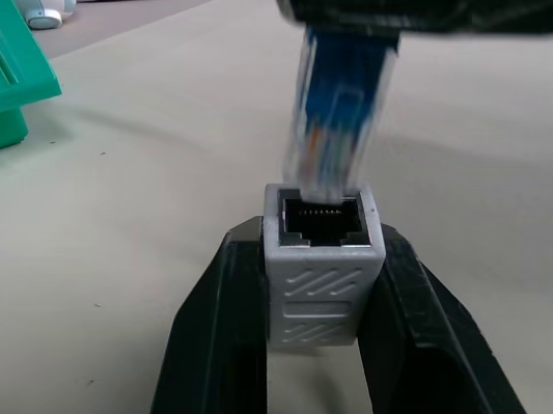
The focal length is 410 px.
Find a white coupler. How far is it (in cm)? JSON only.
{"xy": [321, 285], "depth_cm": 7.3}
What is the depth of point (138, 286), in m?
0.114
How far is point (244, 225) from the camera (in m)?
0.087
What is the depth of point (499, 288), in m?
0.112
